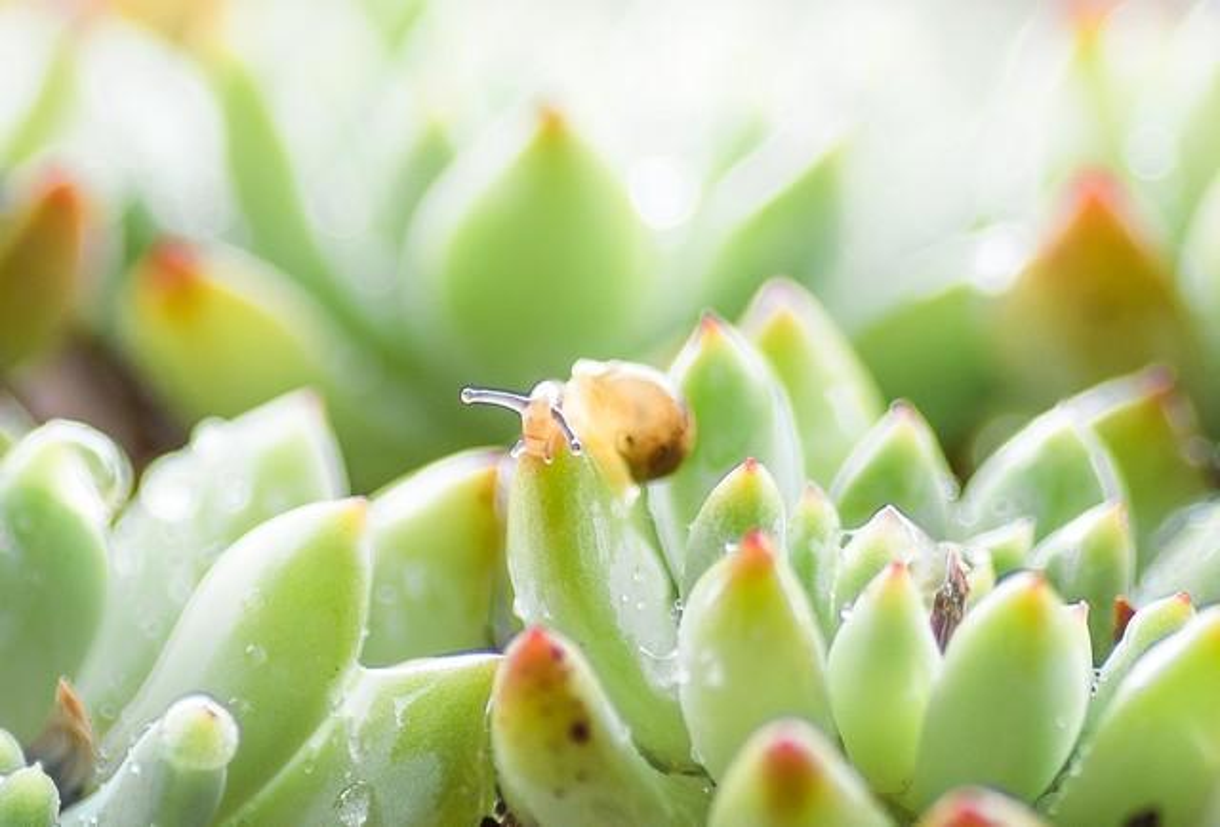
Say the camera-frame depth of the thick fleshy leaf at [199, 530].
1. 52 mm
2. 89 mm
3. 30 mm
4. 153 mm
4. 153 mm
